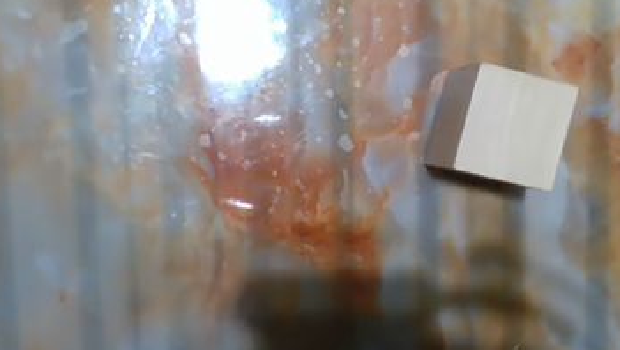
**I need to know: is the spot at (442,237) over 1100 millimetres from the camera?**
no

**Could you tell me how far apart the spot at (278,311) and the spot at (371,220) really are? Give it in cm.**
The distance is about 7.0 centimetres.

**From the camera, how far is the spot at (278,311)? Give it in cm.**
It's roughly 42.6 centimetres from the lens.

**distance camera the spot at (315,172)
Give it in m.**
I'd say 0.424 metres.

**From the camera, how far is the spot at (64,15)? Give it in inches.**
Looks like 16.1 inches.

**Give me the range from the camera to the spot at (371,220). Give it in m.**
Depth: 0.428 metres.

